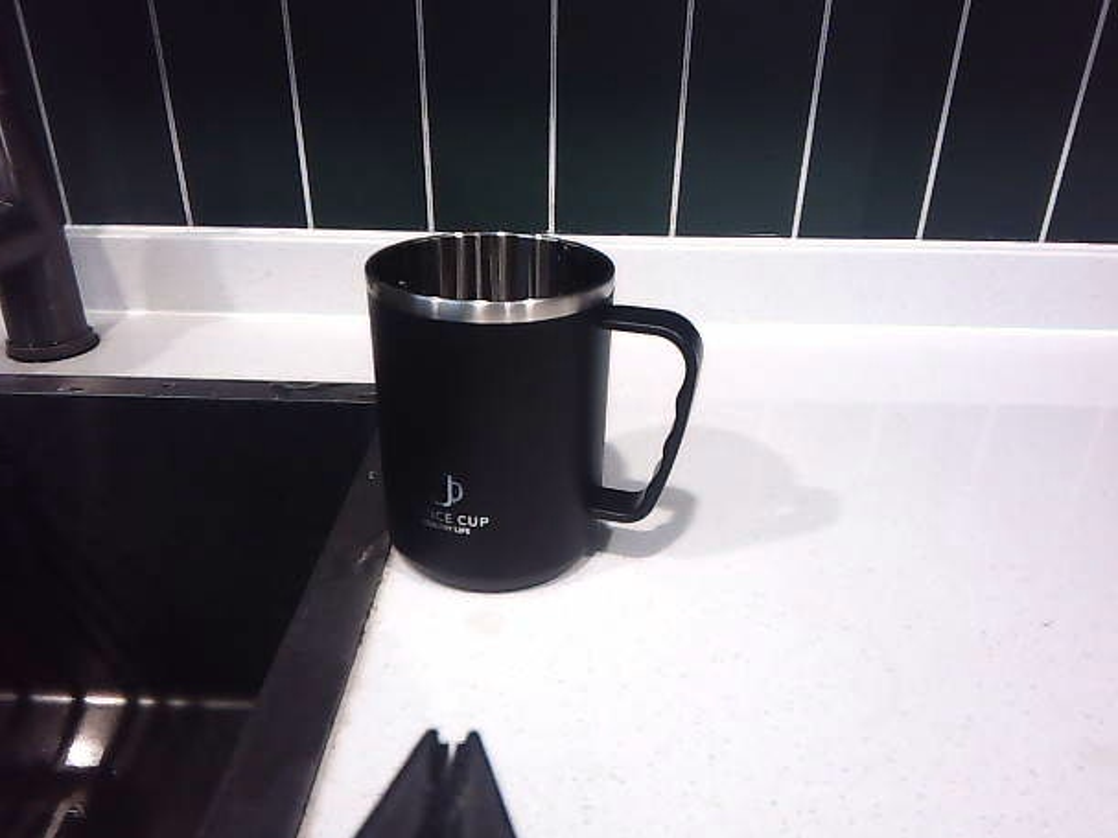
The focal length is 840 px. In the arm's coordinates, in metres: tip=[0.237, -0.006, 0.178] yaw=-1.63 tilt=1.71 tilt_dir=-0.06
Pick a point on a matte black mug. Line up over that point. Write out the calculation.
Matte black mug: pixel (489, 415)
Spot straight below the gripper: below the image
Error right in the image ≈ -0.010 m
Error up in the image ≈ 0.171 m
Image right, in the arm's axes = (cos(yaw), sin(yaw)) = (cos(-1.63), sin(-1.63)) = (-0.059, -0.998)
Image up, in the arm's axes = (-sin(yaw), cos(yaw)) = (0.998, -0.059)
Move = error right × image right + error up × image up = -0.010 × (-0.059, -0.998) + 0.171 × (0.998, -0.059) = (0.171, 0.000) m
Target = tip + move = (0.237, -0.006) + (0.171, 0.000) = (0.408, -0.006) m
Length of the move = √(0.171² + 0.000²) = 0.171 m
Lined up already (within 0.02 m)? 0.171 ≥ 0.02, so no
